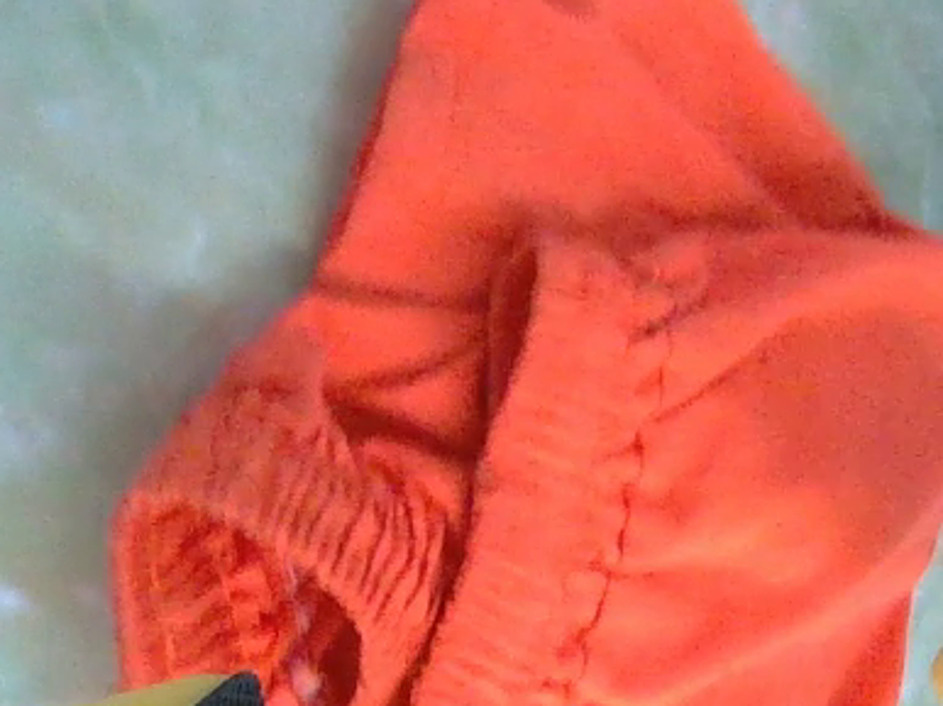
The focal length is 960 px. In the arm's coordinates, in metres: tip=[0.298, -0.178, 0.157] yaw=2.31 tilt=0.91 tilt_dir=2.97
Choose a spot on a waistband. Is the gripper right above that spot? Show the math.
Waistband: at (546, 589)
Spot straight below the gripper: (168, 522)
Offset right in the image ≈ 0.077 m
Offset up in the image ≈ -0.021 m
Image right, in the arm's axes = (cos(yaw), sin(yaw)) = (cos(2.31), sin(2.31)) = (-0.674, 0.739)
Image up, in the arm's axes = (-sin(yaw), cos(yaw)) = (-0.739, -0.674)
Move = offset right × image right + offset up × image up = 0.077 × (-0.674, 0.739) + (-0.021) × (-0.739, -0.674) = (-0.036, 0.071) m
Goal = tip + move = (0.298, -0.178) + (-0.036, 0.071) = (0.262, -0.107) m
Length of the move = √((-0.036)² + 0.071²) = 0.080 m
Lined up (within 0.02 m)? 0.080 ≥ 0.02, so no
